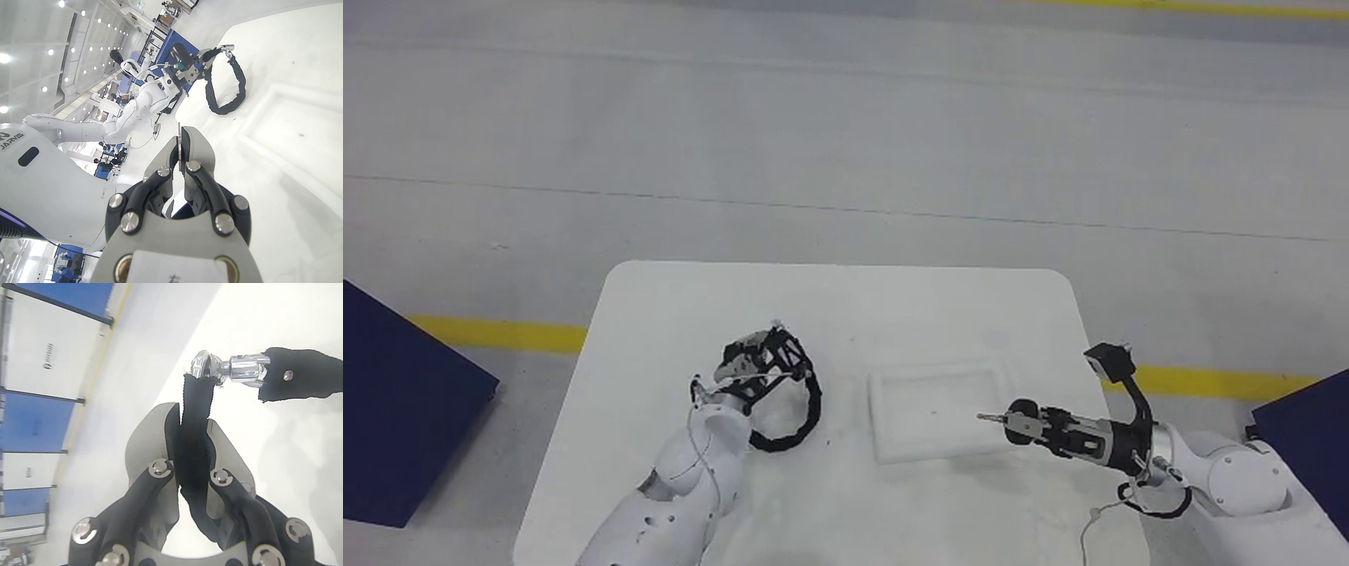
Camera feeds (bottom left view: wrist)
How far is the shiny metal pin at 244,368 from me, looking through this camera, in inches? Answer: It's roughly 4.5in from the lens.
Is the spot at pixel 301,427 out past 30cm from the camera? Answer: No.
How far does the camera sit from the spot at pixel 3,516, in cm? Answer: Its depth is about 495.7cm.
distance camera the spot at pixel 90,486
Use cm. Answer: Roughly 305.9cm.
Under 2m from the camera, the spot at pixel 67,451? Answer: No.
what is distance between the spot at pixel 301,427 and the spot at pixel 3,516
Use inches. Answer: That's roughly 258.5in.
